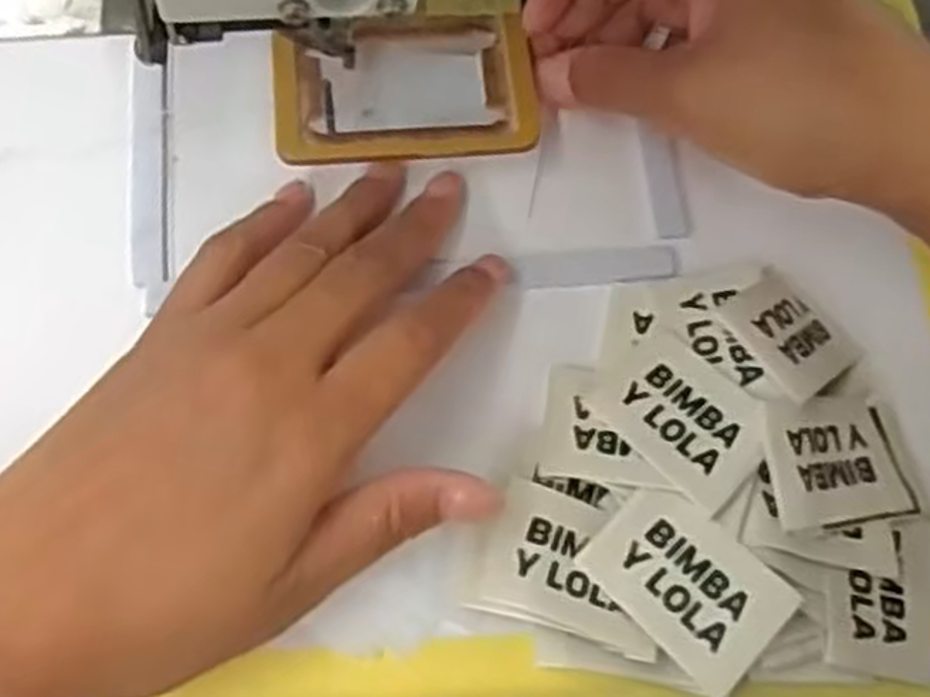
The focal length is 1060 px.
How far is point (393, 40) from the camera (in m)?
0.323
